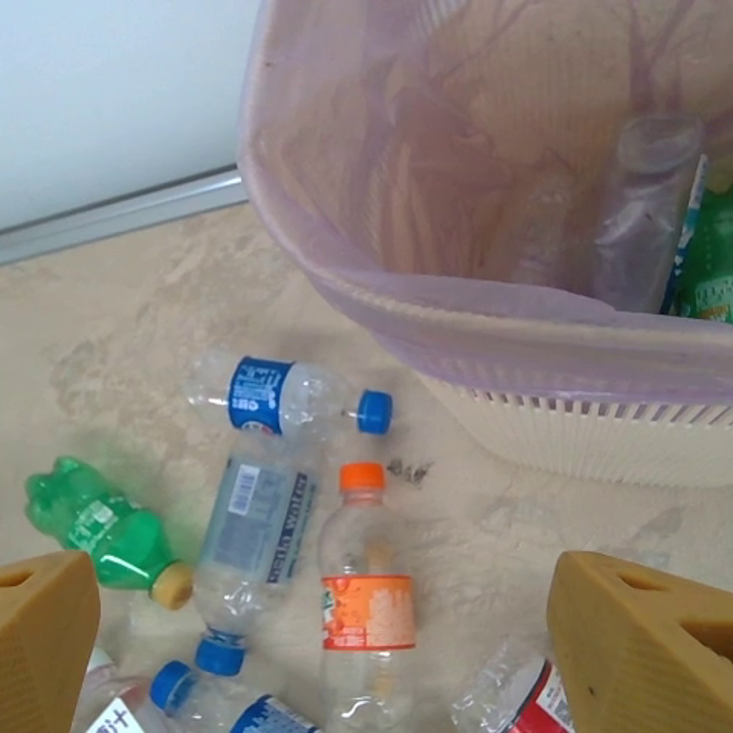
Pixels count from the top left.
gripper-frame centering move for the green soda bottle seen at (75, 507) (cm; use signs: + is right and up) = -18.7, -22.7
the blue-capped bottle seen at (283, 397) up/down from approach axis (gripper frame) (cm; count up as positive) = -14.0
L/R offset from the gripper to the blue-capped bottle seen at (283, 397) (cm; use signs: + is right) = -2.9
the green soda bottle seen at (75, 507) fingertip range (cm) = 40.7
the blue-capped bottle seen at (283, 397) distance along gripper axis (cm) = 29.8
